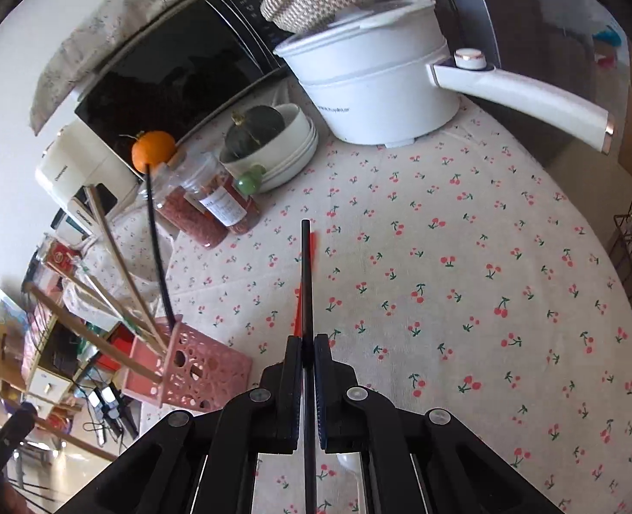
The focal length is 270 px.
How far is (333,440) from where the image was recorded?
0.064 m

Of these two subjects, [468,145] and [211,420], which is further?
[468,145]

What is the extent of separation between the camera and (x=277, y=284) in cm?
29.4

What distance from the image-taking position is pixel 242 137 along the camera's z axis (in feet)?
1.148

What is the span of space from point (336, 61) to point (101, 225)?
0.892ft

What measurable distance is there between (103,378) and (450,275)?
1.350m

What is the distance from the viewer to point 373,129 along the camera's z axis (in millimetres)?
311

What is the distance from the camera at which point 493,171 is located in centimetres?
23.9

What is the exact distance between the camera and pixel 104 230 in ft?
0.404

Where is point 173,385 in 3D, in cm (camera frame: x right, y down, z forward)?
(-10.7, 9.5, 16.2)

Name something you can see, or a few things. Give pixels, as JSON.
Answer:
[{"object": "black chopstick", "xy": [306, 274]}]

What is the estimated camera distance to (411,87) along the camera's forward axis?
0.813ft

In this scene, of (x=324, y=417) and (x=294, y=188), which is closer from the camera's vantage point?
(x=324, y=417)

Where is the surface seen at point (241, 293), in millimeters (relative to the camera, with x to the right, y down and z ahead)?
(-90, 44, 312)

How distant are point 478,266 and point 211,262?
0.346 metres

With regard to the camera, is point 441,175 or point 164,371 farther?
point 441,175

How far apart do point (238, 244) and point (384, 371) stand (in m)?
0.265

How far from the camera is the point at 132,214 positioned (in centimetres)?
51.3
